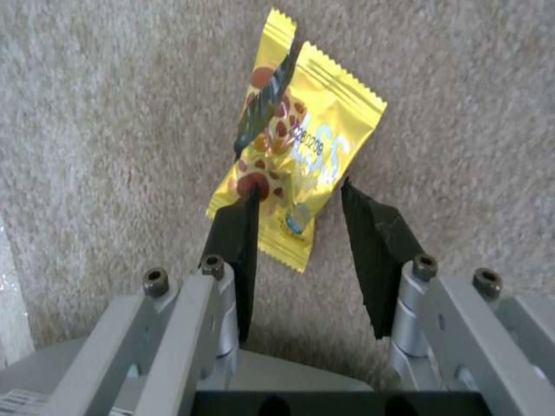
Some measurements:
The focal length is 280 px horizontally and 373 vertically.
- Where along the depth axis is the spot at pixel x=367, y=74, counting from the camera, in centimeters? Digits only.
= 12.7
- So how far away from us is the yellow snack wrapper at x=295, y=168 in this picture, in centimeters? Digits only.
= 12.7
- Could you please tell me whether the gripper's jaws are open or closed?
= They are open.
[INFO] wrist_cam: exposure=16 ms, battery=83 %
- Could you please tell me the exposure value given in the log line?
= The exposure is 16 ms.
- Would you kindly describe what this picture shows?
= A gripper with dark fingers is reaching down towards a shiny yellow wrapper lying on a greyish-beige carpet.
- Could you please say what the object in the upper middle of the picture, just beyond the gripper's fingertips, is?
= It is a shiny yellow wrapper with reddish-brown spots.
